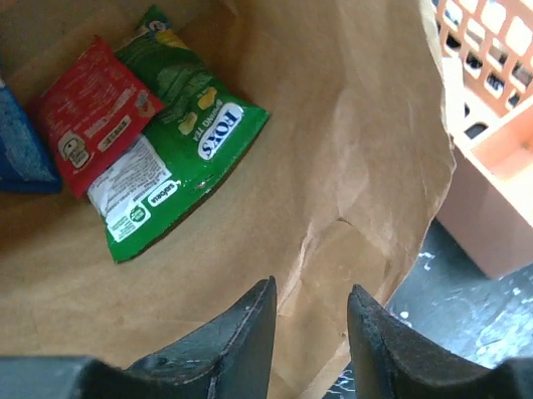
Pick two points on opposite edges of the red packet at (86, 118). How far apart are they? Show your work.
Real size ≈ 8.9 cm
Edge pixels: (52, 153), (132, 73)
Apparent size = sqrt((132 - 52)^2 + (153 - 73)^2) = 113 px
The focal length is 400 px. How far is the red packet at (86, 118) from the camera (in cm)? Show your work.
Distance = focal length * real size / apparent size = 400 * 8.9 / 113 = 31.5 cm
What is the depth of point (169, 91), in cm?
29.4
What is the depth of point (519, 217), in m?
0.181
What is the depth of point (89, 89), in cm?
31.0
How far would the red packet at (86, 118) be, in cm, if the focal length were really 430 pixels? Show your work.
Distance = focal length * real size / apparent size = 430 * 8.9 / 113 = 33.9 cm
